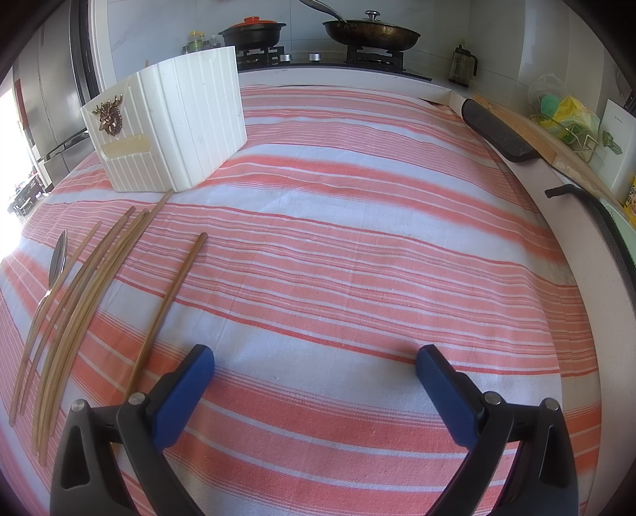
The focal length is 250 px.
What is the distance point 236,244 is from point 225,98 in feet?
0.53

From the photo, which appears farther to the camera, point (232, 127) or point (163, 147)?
point (232, 127)

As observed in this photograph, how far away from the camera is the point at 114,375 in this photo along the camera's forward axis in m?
0.09

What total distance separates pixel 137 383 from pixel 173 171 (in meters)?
0.17

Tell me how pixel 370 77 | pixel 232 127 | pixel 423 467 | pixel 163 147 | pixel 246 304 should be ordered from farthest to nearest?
pixel 370 77 > pixel 232 127 > pixel 163 147 > pixel 246 304 > pixel 423 467

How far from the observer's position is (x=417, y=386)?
95mm

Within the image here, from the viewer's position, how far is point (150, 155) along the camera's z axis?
16.7cm

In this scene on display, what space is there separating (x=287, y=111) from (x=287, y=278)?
12.53 inches

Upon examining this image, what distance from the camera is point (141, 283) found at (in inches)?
5.21

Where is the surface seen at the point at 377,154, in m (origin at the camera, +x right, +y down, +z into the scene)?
(0.061, -0.106, 0.230)

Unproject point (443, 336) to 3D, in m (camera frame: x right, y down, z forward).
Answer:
(0.065, 0.040, 0.110)

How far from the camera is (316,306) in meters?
0.12

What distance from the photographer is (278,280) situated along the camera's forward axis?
13.4 centimetres

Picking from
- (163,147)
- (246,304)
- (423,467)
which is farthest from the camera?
(163,147)

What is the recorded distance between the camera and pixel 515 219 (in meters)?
0.18

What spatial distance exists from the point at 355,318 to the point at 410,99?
0.56m

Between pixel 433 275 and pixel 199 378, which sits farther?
pixel 433 275

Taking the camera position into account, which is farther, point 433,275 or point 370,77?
point 370,77

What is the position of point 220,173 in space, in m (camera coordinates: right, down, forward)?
(-0.092, -0.082, 0.211)

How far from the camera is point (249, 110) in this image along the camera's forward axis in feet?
1.19

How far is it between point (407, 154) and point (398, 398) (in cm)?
23.4

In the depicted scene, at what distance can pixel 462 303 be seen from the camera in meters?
0.12

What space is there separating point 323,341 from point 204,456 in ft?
0.26
